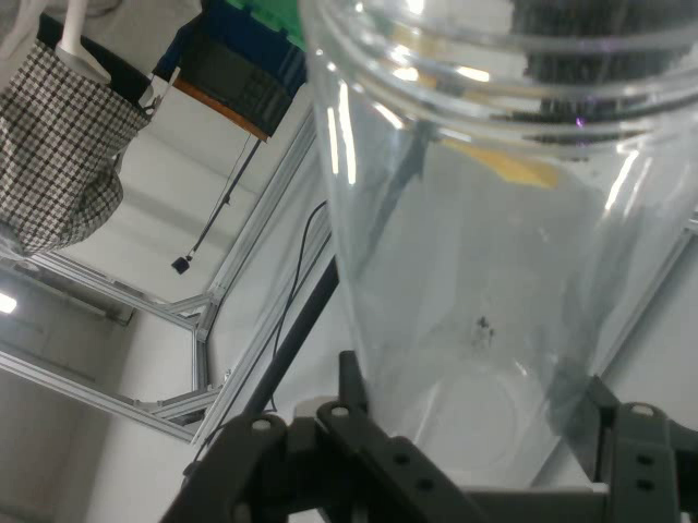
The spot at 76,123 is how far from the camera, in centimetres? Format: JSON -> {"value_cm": 175}
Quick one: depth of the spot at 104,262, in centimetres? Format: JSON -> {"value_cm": 321}
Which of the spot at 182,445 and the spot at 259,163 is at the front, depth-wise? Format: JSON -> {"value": "spot at 182,445"}
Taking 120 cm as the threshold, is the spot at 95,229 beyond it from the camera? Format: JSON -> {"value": true}
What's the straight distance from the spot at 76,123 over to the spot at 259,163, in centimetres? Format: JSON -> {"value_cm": 150}
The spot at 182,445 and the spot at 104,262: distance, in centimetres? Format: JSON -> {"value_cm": 132}
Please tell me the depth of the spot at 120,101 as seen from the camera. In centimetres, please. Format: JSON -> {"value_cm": 178}
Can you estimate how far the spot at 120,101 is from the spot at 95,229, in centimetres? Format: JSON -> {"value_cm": 40}
